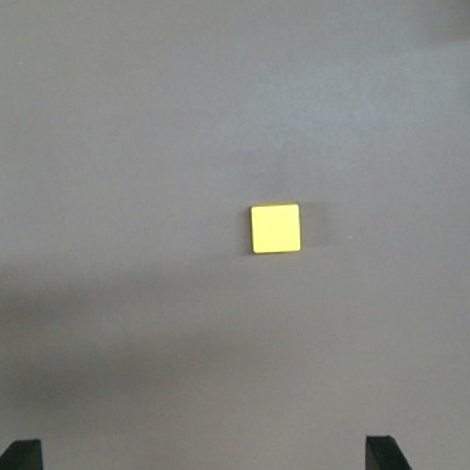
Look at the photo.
Q1. Would a ruler show the yellow block located at (273, 224) as wider than 30 mm? (Y/N)
A1. Y

